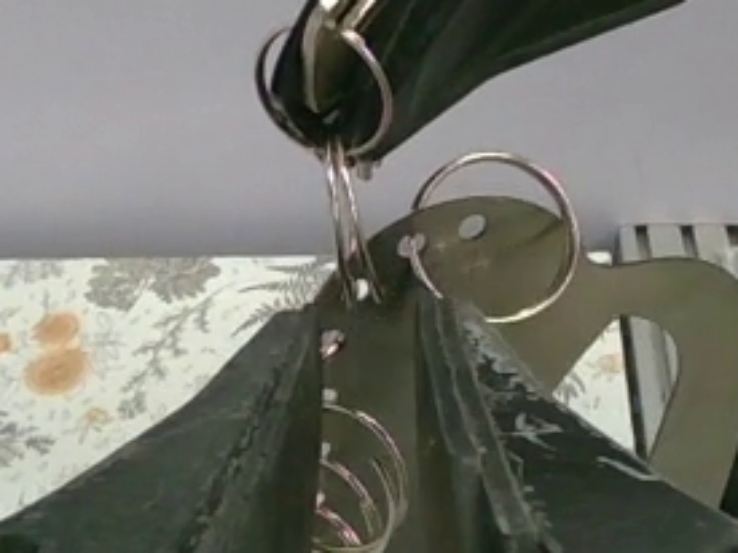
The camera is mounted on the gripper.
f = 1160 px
What's the distance to pixel (175, 46) from the camera position?
722 mm
For this photo, is pixel (116, 506) or pixel (186, 237) closer to the camera?
pixel (116, 506)
Check which of pixel (173, 122) and pixel (248, 430) is farther from the camera.
pixel (173, 122)
Depth check: is pixel (242, 422) in front of pixel (81, 22) from the camera's point of view?
yes
